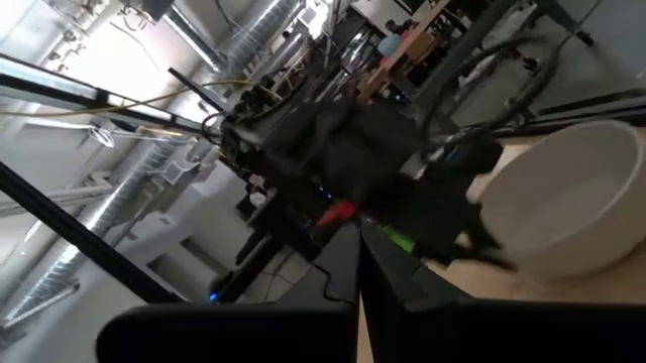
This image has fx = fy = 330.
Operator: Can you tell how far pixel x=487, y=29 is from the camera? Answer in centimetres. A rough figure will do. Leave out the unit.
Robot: 240
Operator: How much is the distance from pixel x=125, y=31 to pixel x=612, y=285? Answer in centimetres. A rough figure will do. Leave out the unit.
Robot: 381
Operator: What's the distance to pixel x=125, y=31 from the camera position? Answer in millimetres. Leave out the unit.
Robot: 3045
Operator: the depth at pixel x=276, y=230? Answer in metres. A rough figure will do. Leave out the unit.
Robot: 1.13
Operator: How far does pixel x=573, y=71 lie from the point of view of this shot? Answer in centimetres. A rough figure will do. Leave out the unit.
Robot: 232
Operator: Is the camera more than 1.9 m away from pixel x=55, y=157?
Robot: yep
